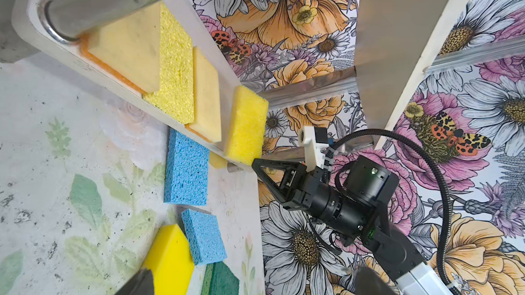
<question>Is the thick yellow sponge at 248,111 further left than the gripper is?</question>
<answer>yes</answer>
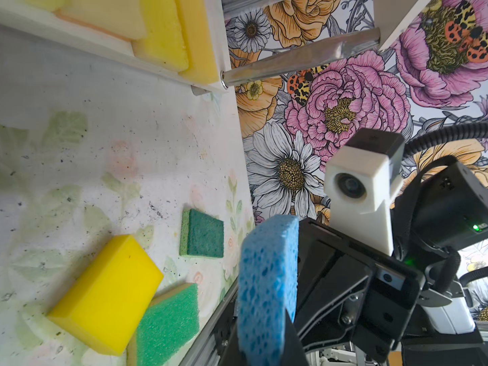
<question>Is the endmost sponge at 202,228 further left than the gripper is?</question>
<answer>yes</answer>
